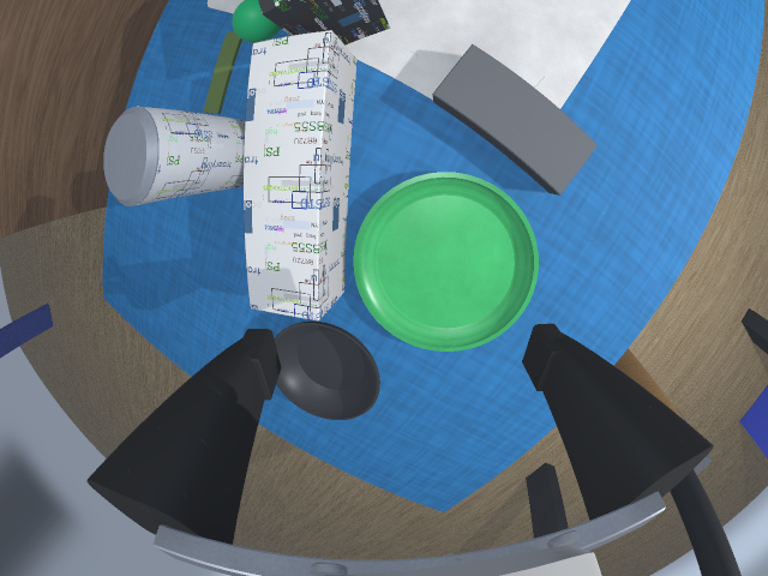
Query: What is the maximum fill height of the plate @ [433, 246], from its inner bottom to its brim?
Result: about 1.0 cm
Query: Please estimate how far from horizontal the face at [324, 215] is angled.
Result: about 89 deg
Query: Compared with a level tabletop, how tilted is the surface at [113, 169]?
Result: about 0 deg
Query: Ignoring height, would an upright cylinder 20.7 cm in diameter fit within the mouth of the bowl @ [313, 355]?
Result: no
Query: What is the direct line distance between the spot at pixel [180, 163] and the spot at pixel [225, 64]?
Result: about 16.0 cm
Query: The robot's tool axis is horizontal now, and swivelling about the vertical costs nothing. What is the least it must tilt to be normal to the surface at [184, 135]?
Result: about 0 deg
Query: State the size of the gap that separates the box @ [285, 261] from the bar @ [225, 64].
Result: about 6.1 cm
